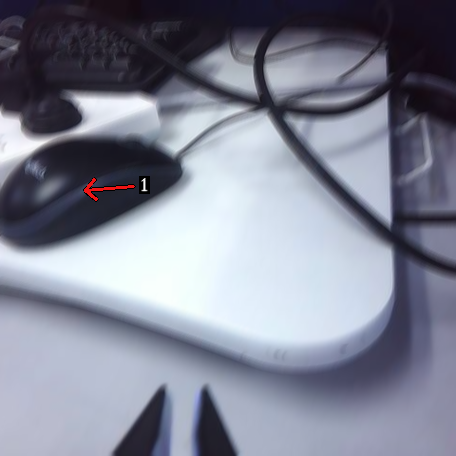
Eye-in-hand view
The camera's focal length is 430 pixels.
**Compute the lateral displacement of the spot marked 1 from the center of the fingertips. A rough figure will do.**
7 centimeters to the left.

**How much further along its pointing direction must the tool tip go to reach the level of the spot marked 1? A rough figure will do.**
14 centimeters.

